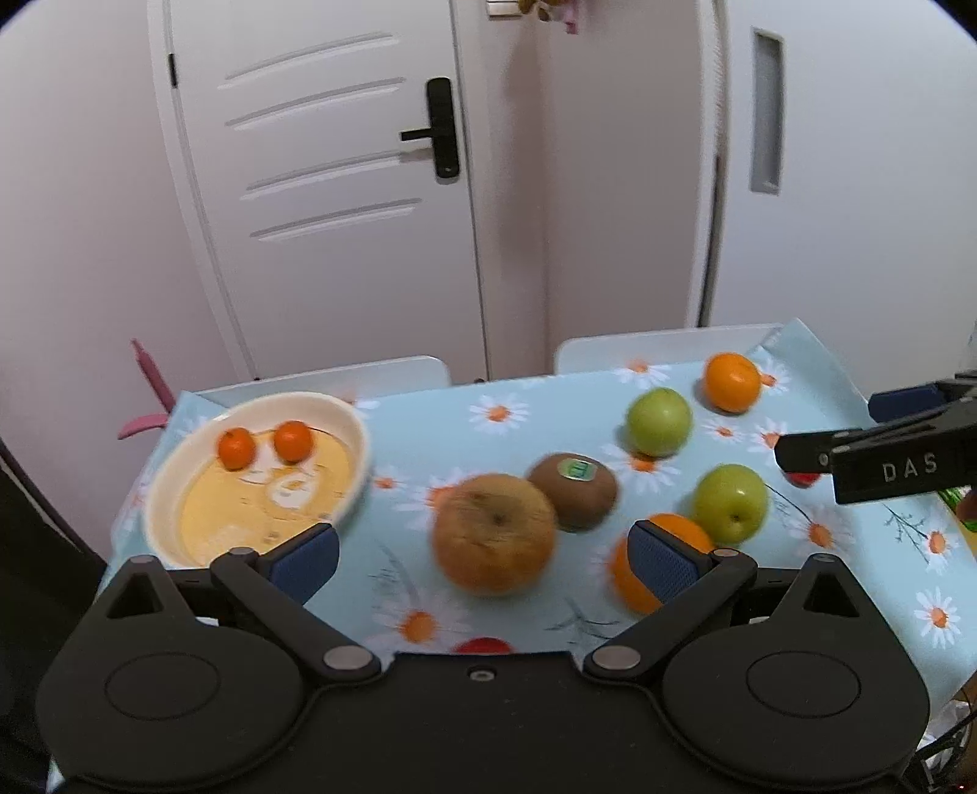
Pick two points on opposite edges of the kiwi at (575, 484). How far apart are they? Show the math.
Actual size ≈ 5.5 cm
Edges: (554, 454), (601, 521)
Size in the image = √((601 - 554)² + (521 - 454)²) = 82 px
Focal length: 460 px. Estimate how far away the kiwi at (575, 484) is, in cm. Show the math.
Distance from the camera = focal length · actual size / size in the image = 460 · 5.5 / 82 = 30.9 cm
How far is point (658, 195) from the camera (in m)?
0.496
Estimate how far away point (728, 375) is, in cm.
36.0
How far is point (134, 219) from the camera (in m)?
0.780
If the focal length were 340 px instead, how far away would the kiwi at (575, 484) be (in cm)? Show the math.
Distance from the camera = focal length · actual size / size in the image = 340 · 5.5 / 82 = 22.8 cm
